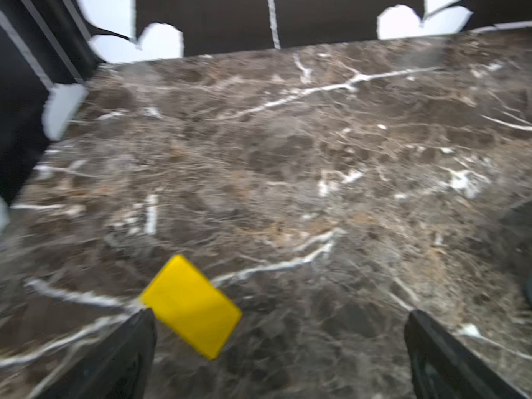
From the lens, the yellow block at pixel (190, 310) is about 0.15 meters away.
